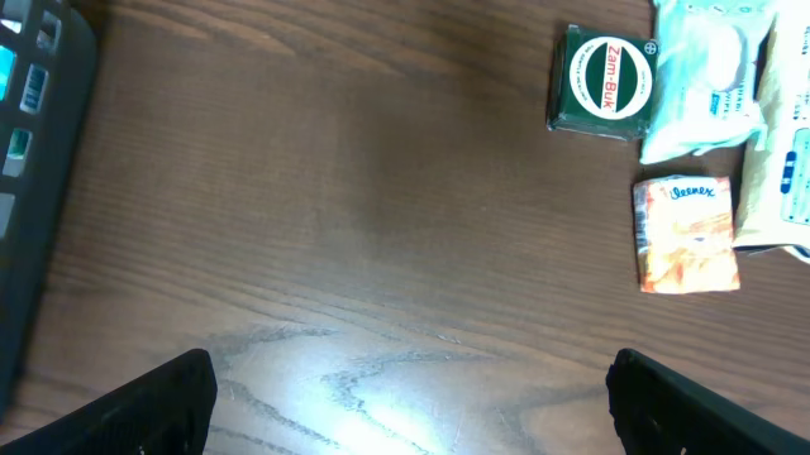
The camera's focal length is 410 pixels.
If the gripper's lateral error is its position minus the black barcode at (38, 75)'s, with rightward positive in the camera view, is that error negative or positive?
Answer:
positive
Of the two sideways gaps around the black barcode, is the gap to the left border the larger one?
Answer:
no
